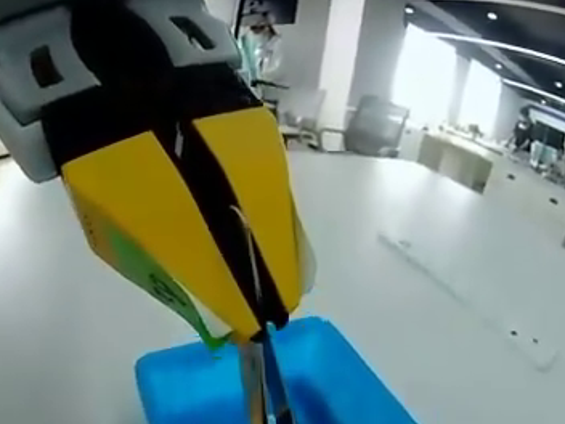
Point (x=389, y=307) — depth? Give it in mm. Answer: 319 millimetres.
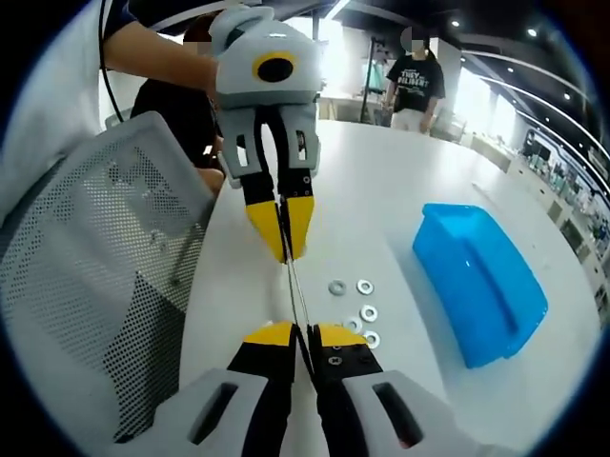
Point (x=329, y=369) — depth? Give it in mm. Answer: 65 millimetres.
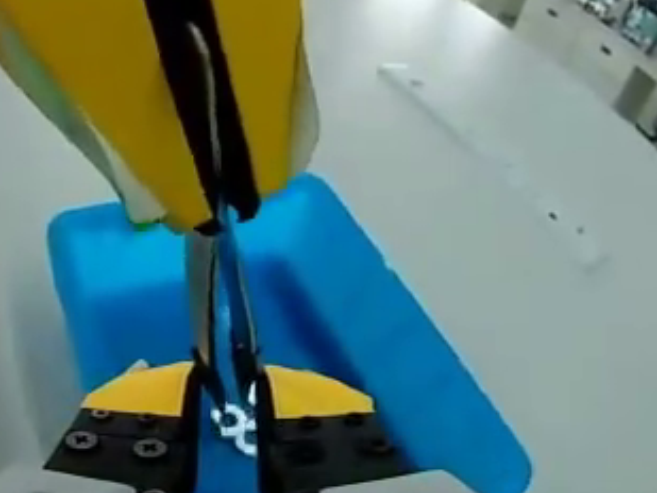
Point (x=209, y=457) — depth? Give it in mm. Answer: 158 millimetres.
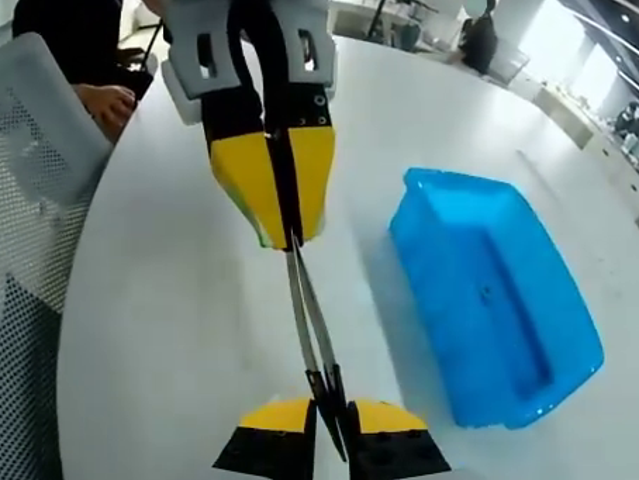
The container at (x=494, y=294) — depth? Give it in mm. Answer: 203 millimetres.
